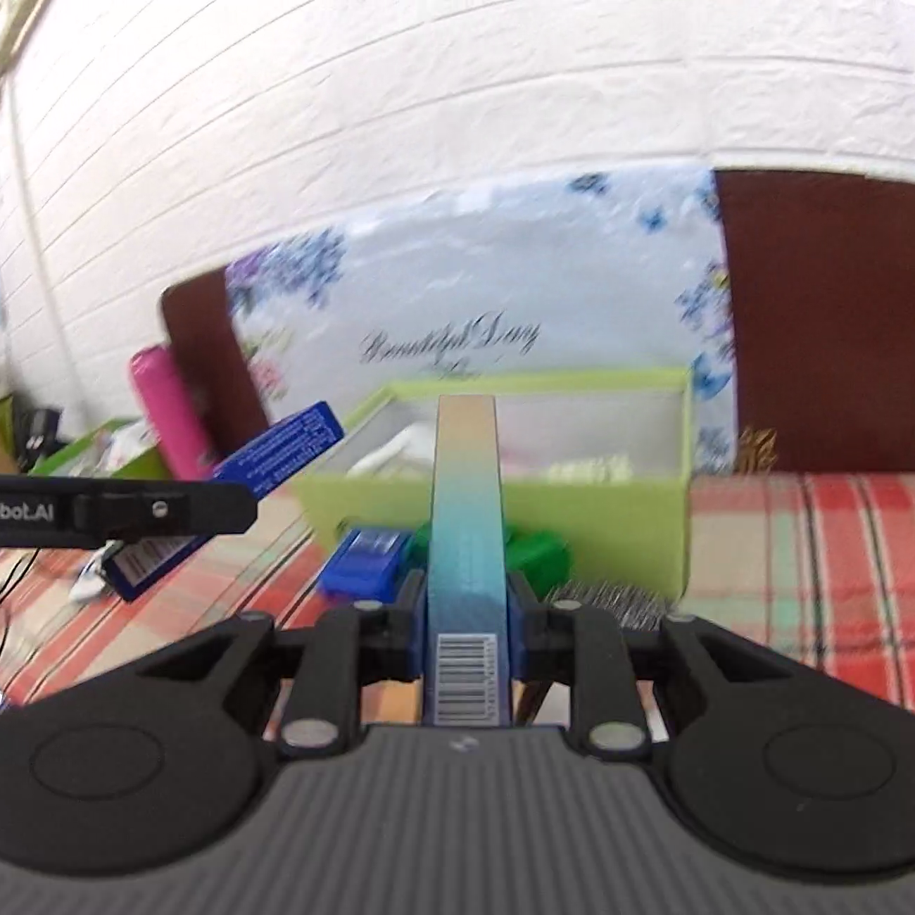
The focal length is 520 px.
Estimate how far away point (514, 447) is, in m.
0.465
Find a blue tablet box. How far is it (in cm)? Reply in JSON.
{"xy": [281, 451], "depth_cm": 18.7}
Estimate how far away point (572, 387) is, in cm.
41.9
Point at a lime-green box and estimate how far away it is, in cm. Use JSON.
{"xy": [664, 514], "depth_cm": 26.6}
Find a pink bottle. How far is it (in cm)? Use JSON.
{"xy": [169, 407], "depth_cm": 57.4}
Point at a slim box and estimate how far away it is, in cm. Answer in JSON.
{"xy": [463, 487], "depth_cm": 15.9}
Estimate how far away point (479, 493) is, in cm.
15.8
